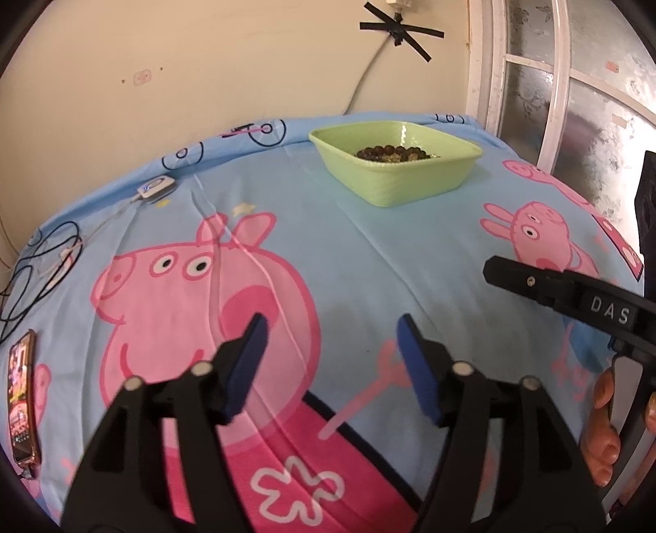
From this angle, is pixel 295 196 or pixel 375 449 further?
pixel 295 196

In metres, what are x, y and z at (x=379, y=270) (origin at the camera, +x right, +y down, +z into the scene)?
(0.035, 0.008, 0.185)

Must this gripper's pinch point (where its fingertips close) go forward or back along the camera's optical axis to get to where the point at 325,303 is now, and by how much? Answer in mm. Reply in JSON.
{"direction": "forward", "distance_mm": 36}

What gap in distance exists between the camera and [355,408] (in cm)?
11.5

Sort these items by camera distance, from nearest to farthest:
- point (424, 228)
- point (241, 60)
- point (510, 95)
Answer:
point (424, 228) → point (241, 60) → point (510, 95)

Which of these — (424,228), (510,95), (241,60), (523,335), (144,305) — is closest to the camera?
(523,335)

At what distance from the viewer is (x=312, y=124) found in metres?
0.424

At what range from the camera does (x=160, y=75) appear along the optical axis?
272 millimetres

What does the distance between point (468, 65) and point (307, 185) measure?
2.035 ft

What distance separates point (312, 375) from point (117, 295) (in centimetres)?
19.9

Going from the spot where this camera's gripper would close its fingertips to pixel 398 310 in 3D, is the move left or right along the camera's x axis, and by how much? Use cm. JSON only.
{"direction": "right", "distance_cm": 4.4}

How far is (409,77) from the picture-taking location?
447 millimetres

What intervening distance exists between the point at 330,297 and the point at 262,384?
7.3 cm

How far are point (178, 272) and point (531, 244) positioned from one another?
34.0cm

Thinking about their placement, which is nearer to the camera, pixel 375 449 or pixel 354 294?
pixel 375 449

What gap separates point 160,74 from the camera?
10.64 inches

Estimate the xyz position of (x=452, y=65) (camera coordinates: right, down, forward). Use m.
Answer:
(0.311, -0.500, 0.449)

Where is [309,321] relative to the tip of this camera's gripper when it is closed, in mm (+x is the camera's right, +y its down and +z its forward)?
(-13, 4, 26)

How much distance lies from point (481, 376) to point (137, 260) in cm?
29.4

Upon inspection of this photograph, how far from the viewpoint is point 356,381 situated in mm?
126

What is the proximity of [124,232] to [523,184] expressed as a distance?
1.902 ft

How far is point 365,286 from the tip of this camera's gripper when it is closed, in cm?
5.3

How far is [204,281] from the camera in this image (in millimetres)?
185

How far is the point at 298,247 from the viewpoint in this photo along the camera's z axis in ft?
0.688

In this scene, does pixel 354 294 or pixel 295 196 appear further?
pixel 295 196

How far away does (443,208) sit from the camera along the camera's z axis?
0.246 m

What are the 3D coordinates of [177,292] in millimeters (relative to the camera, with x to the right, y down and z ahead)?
(-125, 27, 177)
